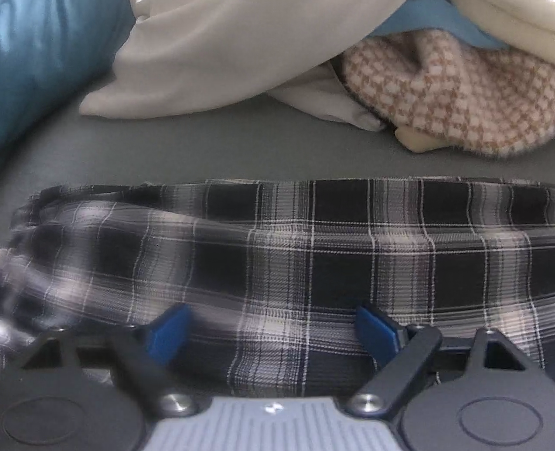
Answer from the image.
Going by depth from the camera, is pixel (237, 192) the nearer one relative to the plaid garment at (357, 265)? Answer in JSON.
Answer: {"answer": false}
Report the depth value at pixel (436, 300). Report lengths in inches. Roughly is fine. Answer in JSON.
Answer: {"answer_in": 6}
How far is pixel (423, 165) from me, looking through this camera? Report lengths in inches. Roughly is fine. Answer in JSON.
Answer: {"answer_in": 8}
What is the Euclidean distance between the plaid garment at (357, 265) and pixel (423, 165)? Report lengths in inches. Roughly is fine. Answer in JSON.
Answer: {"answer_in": 4}
